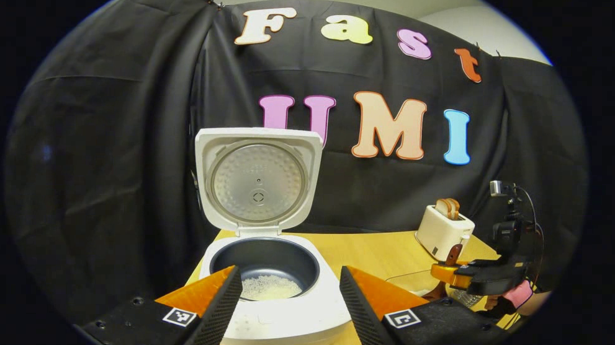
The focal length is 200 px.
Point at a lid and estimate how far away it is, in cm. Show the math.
Pixel: (257, 162)
Endpoints: (198, 181), (316, 181)
Span in pixels = 316 - 198 = 118 px
Actual span ≈ 23.1 cm
Distance from the camera = focal length · actual span / span in pixels = 200 · 23.1 / 118 = 39.2 cm
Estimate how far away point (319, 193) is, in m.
0.788
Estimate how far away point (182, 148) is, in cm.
66.1
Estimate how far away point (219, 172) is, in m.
0.350
